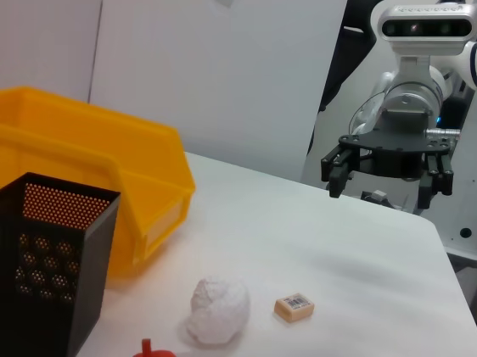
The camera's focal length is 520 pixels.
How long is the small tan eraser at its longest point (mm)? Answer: 35
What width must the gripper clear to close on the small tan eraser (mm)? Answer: 24
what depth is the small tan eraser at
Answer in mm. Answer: 469
